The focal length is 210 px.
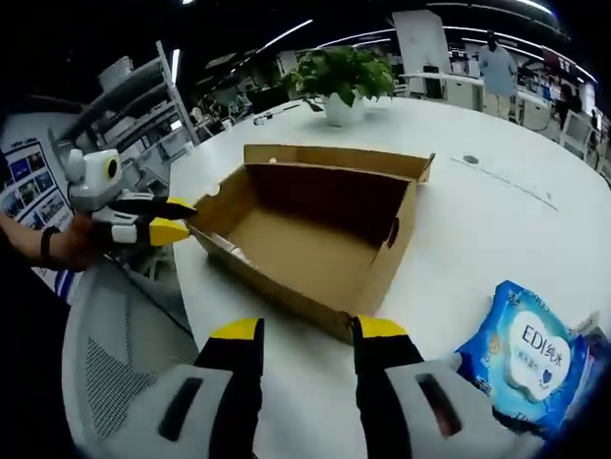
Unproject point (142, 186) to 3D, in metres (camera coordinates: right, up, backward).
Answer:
(-1.878, 0.496, -1.817)

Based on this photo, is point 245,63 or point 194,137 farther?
point 245,63

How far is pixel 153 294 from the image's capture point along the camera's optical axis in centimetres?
25.1

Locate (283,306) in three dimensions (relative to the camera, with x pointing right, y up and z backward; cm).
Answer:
(-2.6, -9.0, -23.1)

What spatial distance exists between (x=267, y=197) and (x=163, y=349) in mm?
314

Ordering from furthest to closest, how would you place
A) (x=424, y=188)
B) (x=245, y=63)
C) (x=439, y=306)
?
(x=245, y=63), (x=424, y=188), (x=439, y=306)

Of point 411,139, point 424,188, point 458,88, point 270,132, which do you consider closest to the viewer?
point 424,188

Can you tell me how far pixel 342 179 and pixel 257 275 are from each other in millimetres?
153

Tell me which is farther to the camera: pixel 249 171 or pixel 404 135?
pixel 404 135

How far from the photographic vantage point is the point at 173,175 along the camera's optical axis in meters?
0.937

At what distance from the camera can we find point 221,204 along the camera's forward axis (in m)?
0.339

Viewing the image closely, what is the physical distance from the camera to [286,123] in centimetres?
90.9

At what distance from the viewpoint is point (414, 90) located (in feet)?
9.544

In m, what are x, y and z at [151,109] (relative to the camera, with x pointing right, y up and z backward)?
(-2.515, 1.950, -2.254)

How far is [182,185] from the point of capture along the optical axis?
72.4cm

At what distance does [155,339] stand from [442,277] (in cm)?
37.0

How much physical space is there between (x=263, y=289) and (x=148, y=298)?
0.650 ft

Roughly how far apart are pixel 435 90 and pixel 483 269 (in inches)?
177.00

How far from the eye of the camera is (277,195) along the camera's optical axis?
361mm

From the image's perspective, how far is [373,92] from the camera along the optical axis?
533 millimetres

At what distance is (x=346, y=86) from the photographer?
18.88 inches

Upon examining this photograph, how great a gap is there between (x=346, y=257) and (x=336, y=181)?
3.81 inches
